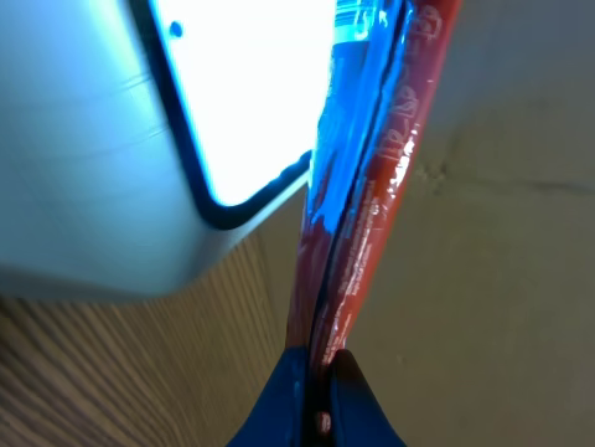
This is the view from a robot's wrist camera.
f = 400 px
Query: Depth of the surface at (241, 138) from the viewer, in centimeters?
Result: 9.7 centimeters.
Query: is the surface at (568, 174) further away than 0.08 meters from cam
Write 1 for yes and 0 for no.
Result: 1
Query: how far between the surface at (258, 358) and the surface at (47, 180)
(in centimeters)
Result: 27.1 centimeters.
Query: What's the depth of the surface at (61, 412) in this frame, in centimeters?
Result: 14.7 centimeters.
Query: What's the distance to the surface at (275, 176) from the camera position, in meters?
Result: 0.113 meters.
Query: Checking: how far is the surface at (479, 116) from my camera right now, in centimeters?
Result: 19.8 centimeters.
